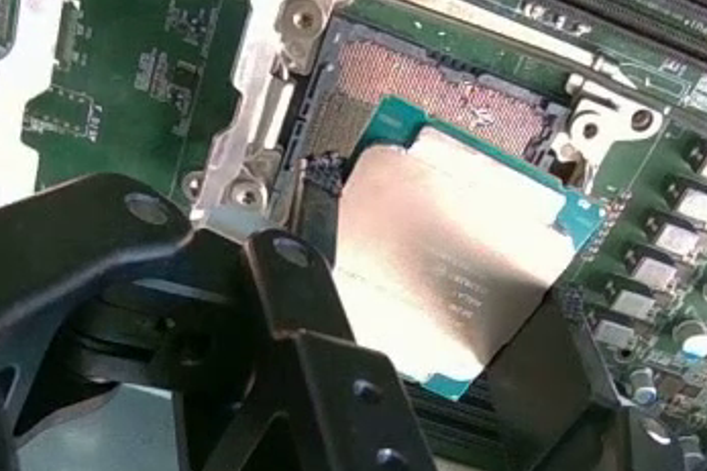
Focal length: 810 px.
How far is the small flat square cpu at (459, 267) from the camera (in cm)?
15.3
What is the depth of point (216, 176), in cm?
19.1
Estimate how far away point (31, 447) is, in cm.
20.6
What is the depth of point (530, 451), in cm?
13.6
